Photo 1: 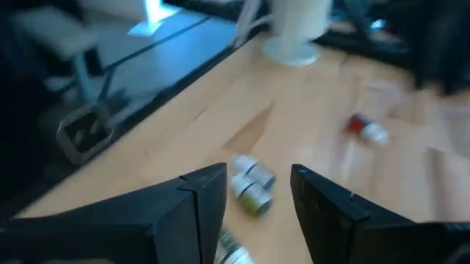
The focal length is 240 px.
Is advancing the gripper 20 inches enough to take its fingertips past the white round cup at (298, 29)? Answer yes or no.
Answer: yes
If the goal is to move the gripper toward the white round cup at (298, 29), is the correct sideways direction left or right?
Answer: right
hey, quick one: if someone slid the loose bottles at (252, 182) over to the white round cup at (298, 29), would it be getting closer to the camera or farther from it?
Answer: farther
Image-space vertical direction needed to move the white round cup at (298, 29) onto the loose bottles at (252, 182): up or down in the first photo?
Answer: down
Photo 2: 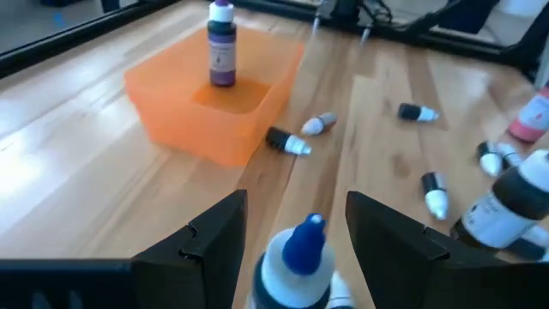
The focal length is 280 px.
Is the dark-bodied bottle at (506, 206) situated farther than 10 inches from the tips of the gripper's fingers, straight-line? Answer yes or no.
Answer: no
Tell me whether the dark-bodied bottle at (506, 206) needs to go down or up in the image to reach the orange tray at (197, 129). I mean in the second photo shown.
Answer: up
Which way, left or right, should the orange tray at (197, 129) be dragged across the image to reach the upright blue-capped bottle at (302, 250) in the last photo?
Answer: right
